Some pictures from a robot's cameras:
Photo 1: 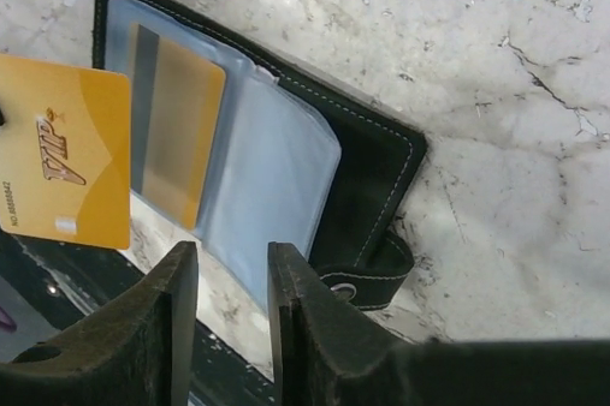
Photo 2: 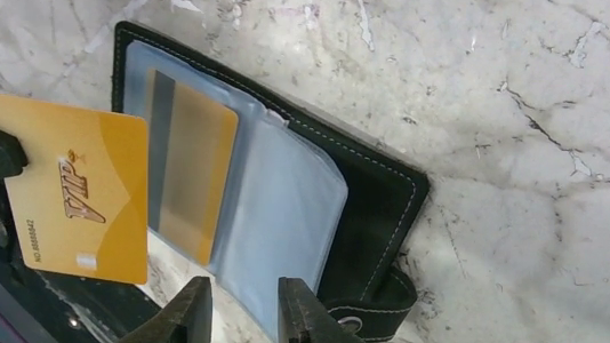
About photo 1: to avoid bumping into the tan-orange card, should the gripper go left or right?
right
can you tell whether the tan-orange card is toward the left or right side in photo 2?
left
